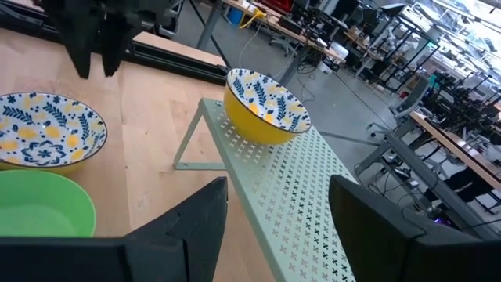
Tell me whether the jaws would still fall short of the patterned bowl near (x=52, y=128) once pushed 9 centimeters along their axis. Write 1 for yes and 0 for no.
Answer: 1
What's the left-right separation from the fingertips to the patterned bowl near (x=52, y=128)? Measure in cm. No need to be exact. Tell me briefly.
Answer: 27 centimeters to the left, more or less.
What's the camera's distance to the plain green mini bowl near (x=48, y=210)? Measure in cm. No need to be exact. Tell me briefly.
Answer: 27 centimeters from the camera.
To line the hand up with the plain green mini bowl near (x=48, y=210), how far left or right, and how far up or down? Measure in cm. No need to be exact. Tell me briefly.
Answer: Approximately 23 centimeters to the left and 11 centimeters down.
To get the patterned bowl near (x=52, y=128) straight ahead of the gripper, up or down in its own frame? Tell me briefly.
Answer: You'd move down.
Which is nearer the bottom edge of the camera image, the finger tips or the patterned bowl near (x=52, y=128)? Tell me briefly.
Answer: The finger tips are nearer the bottom of the camera image than the patterned bowl near (x=52, y=128).
